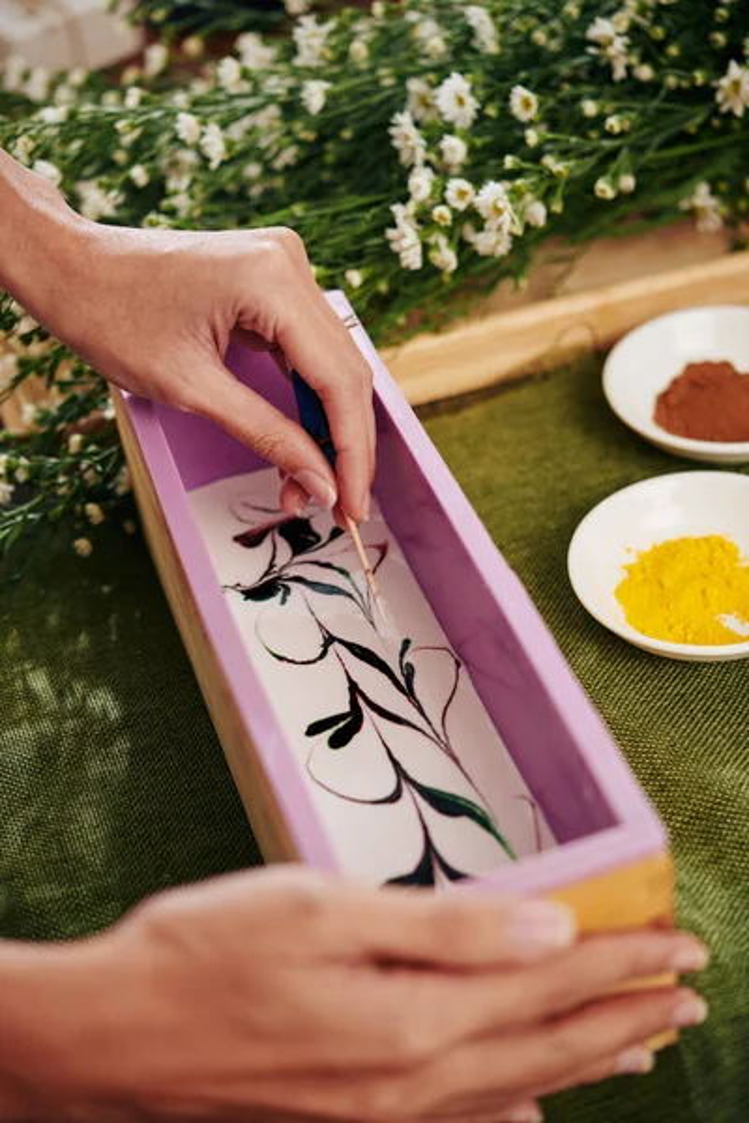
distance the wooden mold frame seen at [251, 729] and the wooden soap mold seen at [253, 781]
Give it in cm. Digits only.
3.6
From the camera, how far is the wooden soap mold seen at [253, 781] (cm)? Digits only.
54.4
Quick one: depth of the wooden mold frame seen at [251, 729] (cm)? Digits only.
51.3
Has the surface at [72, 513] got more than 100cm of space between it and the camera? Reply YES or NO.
NO
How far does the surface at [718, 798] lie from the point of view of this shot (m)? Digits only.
0.597
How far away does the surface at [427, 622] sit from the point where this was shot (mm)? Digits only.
622
